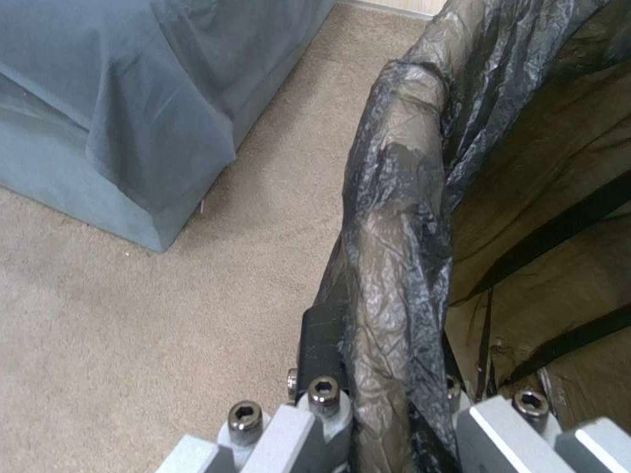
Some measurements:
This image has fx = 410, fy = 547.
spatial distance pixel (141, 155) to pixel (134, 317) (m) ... 0.20
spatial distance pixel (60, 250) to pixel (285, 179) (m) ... 0.40
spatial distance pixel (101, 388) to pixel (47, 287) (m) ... 0.20
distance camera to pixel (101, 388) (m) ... 0.57
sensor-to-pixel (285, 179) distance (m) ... 0.80
